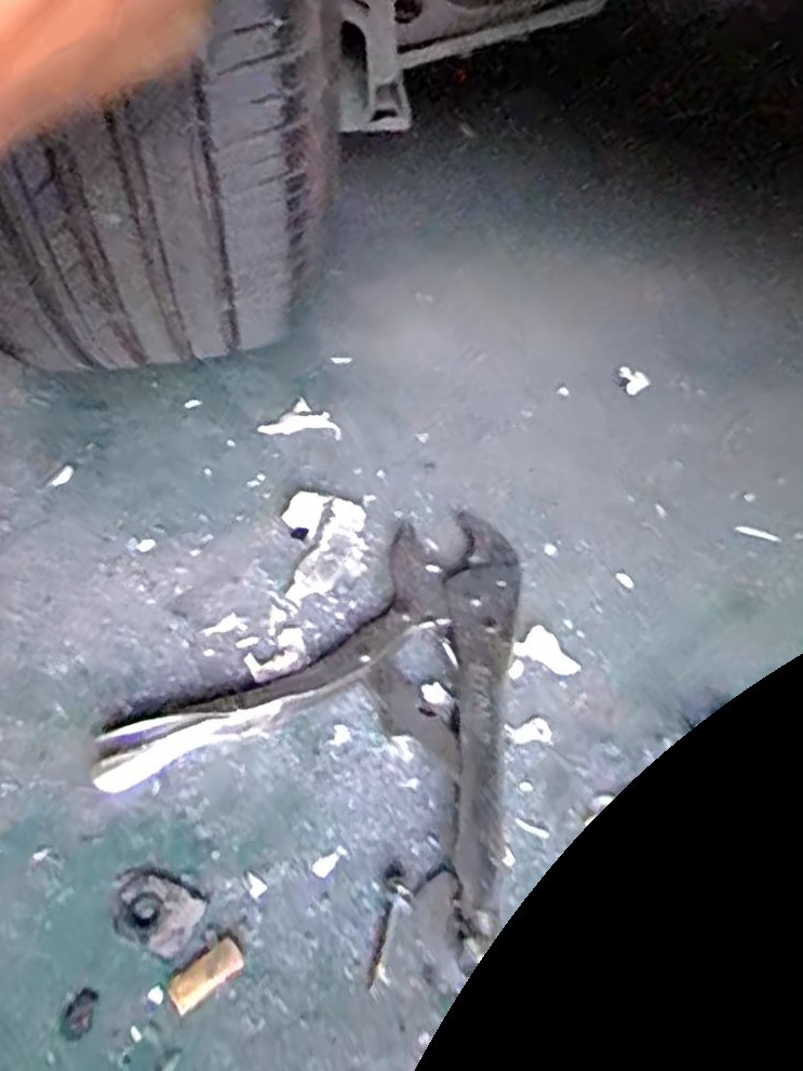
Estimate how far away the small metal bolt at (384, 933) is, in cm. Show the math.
Opposite edges: (393, 861), (373, 988)
Actual size: about 4.6 cm
Apparent size = sqrt((393 - 373)^2 + (988 - 861)^2) = 129 px
Focal length: about 820 px
Distance from the camera = focal length * actual size / apparent size = 820 * 4.6 / 129 = 29.2 cm
